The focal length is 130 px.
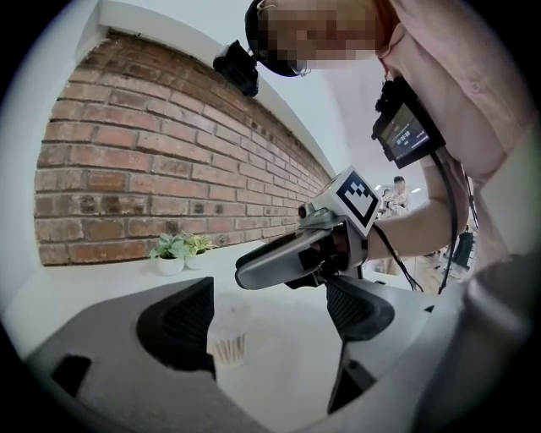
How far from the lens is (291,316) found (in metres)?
0.190

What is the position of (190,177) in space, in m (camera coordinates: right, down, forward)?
(-0.250, -0.119, 0.356)

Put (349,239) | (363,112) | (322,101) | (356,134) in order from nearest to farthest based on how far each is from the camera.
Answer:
(349,239) < (322,101) < (363,112) < (356,134)

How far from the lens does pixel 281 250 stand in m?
0.118

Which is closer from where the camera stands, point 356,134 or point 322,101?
point 322,101

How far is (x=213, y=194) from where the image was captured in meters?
0.427

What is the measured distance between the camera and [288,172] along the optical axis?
811 mm

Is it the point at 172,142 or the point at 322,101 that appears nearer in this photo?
the point at 172,142

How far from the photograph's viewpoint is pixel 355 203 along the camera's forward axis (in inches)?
5.01

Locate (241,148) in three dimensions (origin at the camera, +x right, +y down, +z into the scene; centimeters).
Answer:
(-12.1, -28.3, 50.0)

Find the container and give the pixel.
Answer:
[230,338]

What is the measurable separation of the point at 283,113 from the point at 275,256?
2.356 feet

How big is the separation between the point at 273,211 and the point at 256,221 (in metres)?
0.140

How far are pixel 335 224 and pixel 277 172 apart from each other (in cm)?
64.4

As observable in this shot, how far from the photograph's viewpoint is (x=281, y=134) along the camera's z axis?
2.316 feet

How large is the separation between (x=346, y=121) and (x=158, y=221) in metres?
3.385

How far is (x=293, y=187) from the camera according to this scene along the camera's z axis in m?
0.884

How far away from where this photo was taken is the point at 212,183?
419mm
